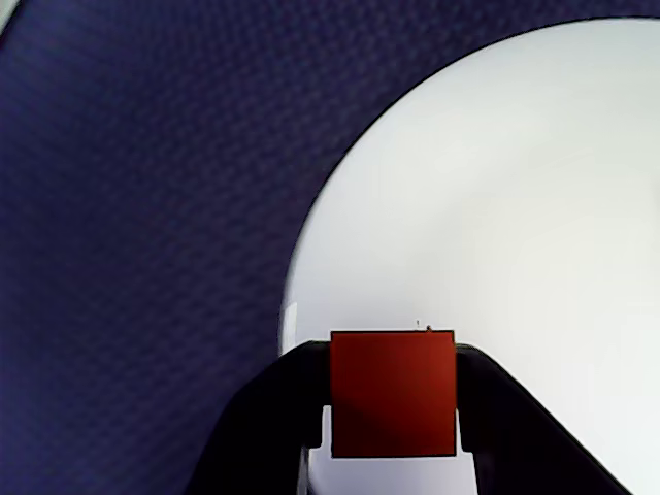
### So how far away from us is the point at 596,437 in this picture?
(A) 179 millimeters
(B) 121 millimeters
(A) 179 millimeters

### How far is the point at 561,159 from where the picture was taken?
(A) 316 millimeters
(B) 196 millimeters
(B) 196 millimeters

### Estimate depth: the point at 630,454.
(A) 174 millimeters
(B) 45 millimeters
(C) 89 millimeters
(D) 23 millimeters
(A) 174 millimeters

